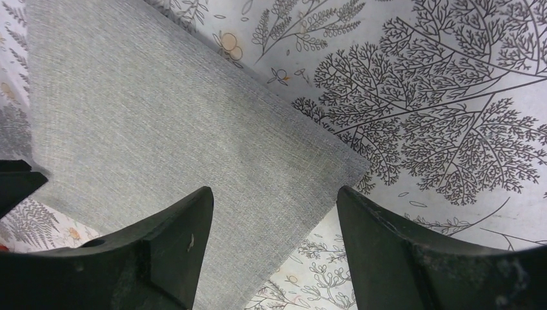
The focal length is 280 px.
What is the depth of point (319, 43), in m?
0.142
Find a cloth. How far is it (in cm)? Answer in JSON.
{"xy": [156, 124], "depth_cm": 20.6}
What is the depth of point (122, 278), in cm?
6.3
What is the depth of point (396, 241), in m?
0.077
